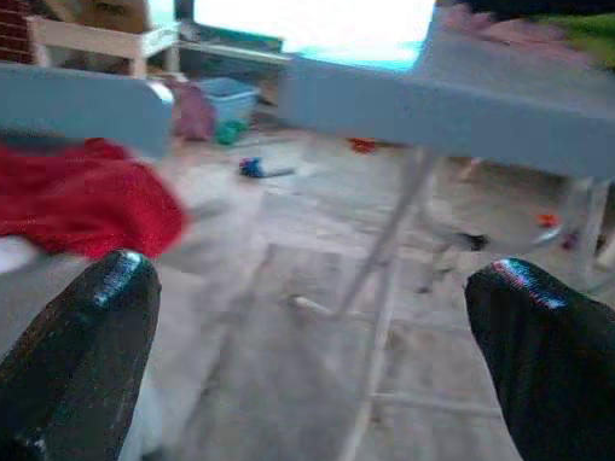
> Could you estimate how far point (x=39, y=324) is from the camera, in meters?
I'd say 0.068 meters.
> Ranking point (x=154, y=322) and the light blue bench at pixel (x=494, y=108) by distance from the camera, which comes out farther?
Probably the light blue bench at pixel (x=494, y=108).
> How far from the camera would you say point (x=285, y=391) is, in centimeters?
96.0 centimeters from the camera.
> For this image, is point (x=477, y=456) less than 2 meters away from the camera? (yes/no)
yes
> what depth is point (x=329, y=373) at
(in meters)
Roughly 1.018 meters.
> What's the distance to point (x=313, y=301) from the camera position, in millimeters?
It's 1212 millimeters away.
